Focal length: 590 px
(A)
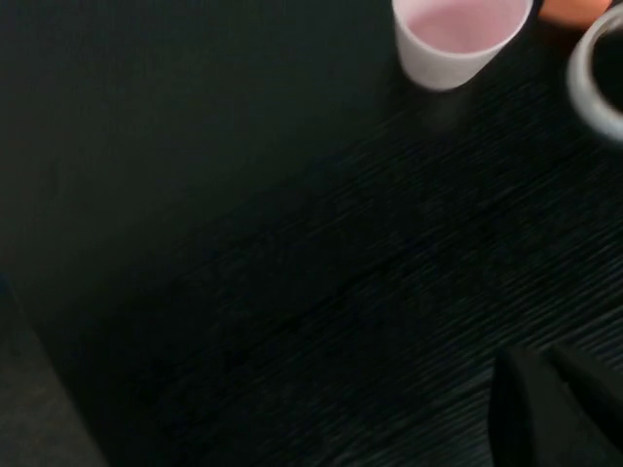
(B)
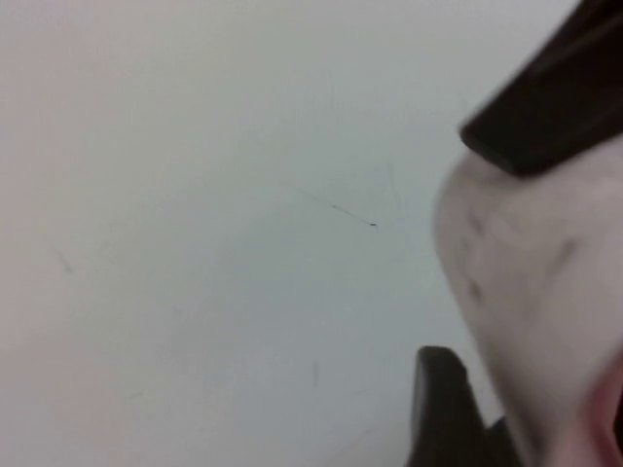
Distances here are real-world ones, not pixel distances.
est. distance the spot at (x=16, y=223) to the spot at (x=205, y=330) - 15 centimeters.
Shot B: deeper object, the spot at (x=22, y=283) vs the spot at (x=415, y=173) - The spot at (x=415, y=173).
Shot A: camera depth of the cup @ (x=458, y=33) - 42 centimeters.
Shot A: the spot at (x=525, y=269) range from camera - 39 centimeters.
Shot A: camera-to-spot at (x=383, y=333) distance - 39 centimeters.
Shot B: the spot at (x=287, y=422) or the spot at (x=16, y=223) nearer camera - The spot at (x=16, y=223).
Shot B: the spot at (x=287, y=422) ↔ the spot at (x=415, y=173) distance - 22 centimeters.
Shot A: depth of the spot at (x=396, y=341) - 39 centimeters.
